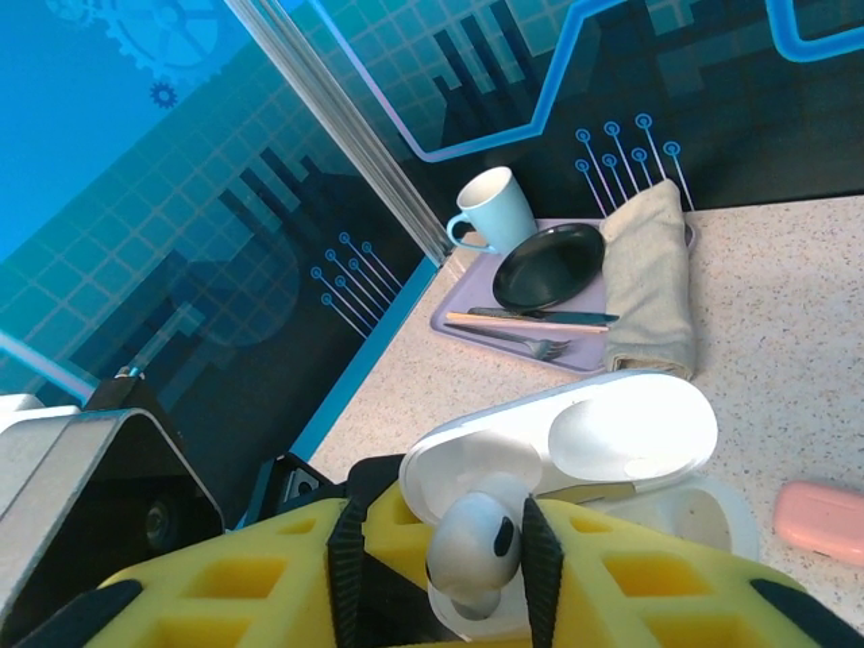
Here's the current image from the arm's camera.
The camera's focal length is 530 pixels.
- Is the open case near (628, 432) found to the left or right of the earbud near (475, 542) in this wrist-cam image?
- Right
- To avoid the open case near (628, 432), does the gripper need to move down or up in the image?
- Down
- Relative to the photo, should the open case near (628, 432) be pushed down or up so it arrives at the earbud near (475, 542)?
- Down
